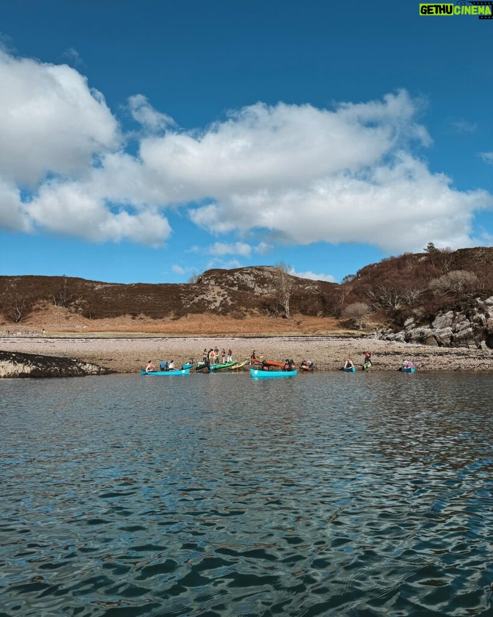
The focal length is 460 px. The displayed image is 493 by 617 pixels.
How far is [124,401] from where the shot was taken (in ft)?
89.4

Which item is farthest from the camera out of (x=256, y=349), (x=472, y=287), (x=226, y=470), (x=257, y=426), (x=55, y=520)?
(x=472, y=287)

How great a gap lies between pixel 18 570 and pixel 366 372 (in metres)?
40.2

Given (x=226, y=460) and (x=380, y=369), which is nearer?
(x=226, y=460)

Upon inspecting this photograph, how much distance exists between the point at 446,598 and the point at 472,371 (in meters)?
41.3

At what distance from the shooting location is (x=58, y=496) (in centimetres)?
1130

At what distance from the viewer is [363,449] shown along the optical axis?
607 inches

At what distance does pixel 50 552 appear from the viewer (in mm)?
8430

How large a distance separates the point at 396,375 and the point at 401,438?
1016 inches

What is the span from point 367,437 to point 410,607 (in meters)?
10.9

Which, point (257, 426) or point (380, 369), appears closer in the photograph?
point (257, 426)

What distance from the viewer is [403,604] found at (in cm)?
668

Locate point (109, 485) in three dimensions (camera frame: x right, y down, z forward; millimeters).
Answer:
(-3641, 4687, 12141)

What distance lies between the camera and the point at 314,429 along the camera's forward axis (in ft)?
62.1

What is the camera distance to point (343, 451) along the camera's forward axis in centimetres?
1515

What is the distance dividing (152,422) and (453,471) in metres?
12.7

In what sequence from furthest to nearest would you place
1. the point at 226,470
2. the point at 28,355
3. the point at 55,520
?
the point at 28,355 > the point at 226,470 > the point at 55,520

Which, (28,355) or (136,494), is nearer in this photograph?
(136,494)

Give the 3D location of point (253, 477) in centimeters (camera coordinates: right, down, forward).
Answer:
(20, 466, 1263)

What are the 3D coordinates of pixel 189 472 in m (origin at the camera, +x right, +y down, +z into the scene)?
(-1.64, 4.69, 13.09)

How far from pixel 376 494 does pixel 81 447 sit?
403 inches

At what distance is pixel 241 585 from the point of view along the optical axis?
7.22m

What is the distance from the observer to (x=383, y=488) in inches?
458
